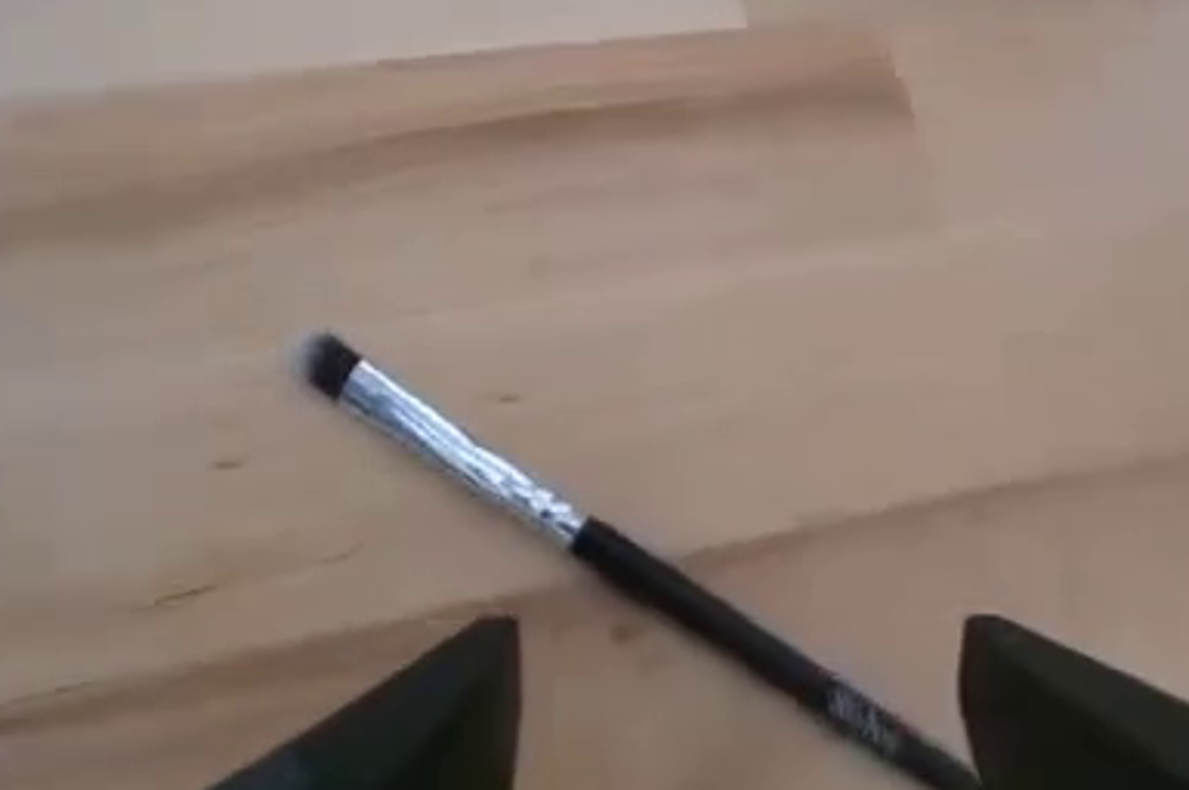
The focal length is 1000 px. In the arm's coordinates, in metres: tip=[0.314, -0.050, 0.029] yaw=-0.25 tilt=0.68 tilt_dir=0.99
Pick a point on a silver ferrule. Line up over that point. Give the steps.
Silver ferrule: at (378, 396)
Where the gripper would land: (664, 699)
Gap right in the picture ≈ -0.043 m
Gap up in the picture ≈ 0.044 m
Picture right, in the arm's axes = (cos(yaw), sin(yaw)) = (cos(-0.25), sin(-0.25)) = (0.969, -0.247)
Picture up, in the arm's axes = (-sin(yaw), cos(yaw)) = (0.247, 0.969)
Move = gap right × picture right + gap up × picture up = -0.043 × (0.969, -0.247) + 0.044 × (0.247, 0.969) = (-0.031, 0.053) m
Goal = tip + move = (0.314, -0.050) + (-0.031, 0.053) = (0.283, 0.003) m
Distance to move = √((-0.031)² + 0.053²) = 0.061 m
Already lined up (within 0.02 m)? 0.061 ≥ 0.02, so no
